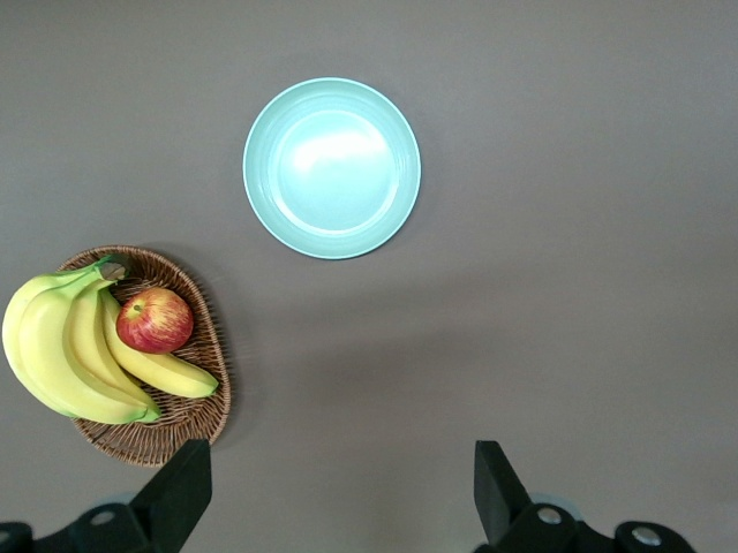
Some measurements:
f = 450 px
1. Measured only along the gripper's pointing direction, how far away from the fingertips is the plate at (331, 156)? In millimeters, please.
The plate at (331, 156): 364 mm.
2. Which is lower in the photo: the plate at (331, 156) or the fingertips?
The fingertips are lower in the photo.
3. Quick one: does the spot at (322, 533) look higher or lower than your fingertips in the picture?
The spot at (322, 533) is lower in the picture.
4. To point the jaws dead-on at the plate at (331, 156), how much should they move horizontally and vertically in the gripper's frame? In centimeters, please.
You'd move 3.7 cm to the left and 17.5 cm up.
